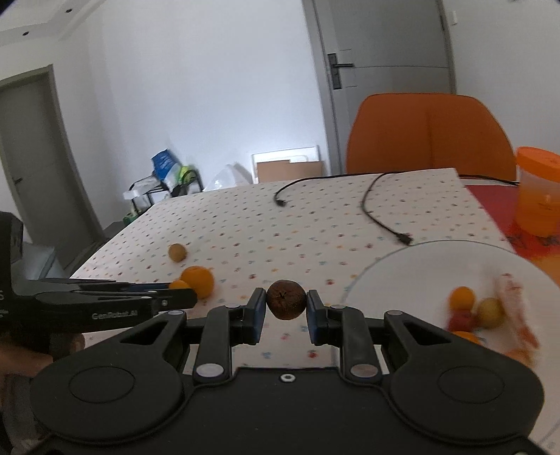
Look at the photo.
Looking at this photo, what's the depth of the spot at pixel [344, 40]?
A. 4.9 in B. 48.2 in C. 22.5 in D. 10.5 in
B. 48.2 in
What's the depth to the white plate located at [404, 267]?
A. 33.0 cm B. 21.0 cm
B. 21.0 cm
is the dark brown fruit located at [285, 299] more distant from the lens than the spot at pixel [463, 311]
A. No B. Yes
A. No
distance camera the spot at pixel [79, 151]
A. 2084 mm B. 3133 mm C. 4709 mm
A. 2084 mm
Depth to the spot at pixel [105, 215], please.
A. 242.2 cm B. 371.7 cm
A. 242.2 cm
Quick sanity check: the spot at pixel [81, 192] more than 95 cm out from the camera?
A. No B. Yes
B. Yes
